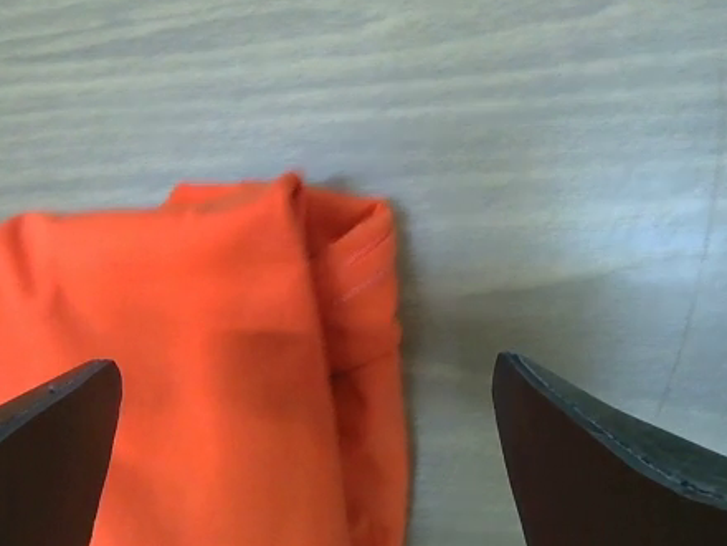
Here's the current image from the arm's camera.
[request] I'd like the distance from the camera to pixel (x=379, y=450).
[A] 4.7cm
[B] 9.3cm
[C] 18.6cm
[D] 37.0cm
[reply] [C]
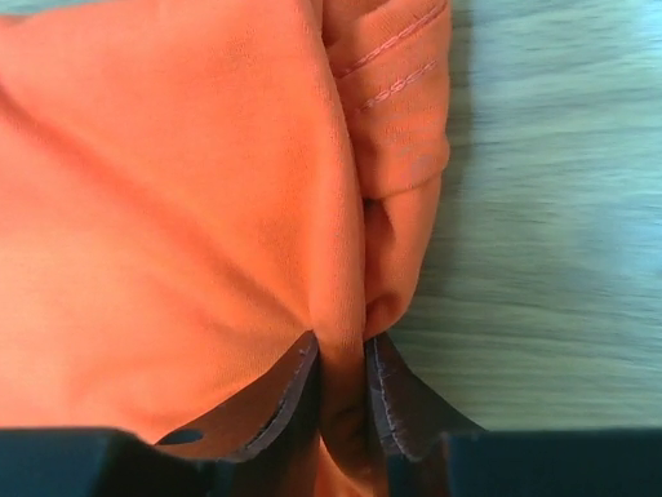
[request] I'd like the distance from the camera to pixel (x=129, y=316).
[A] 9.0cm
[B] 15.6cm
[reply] [B]
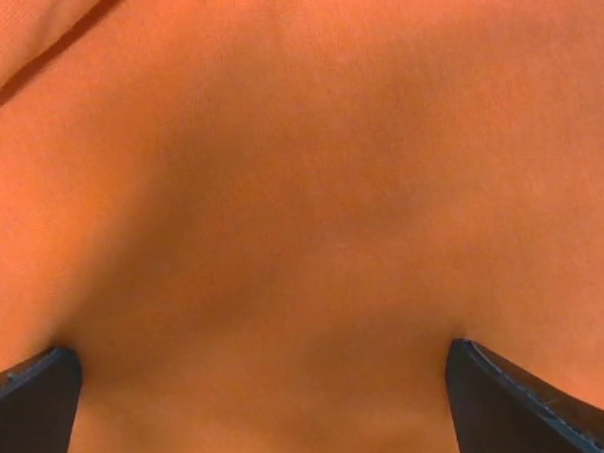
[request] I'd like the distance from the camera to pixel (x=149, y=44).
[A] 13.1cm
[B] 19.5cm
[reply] [A]
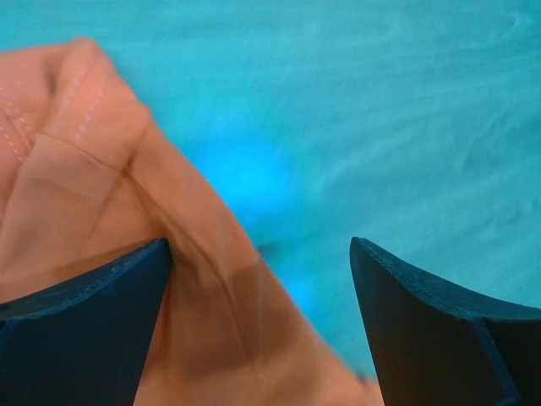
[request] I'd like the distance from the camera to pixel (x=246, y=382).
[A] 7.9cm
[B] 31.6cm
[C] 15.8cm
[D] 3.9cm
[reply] [C]
